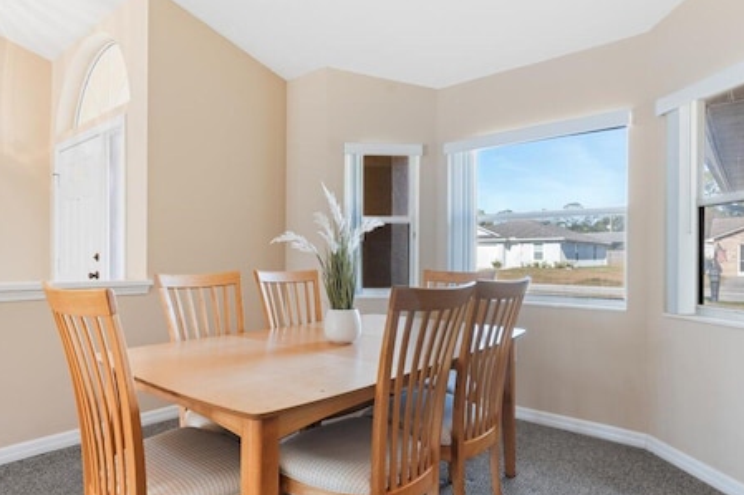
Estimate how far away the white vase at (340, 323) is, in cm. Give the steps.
Edges: (323, 326), (361, 326)
Physical span ≈ 16.1 cm
Span in pixels = 361 - 323 = 38 px
Focal length ≈ 470 px
Distance from the camera = focal length * physical span / span in pixels = 470 * 16.1 / 38 = 199.1 cm
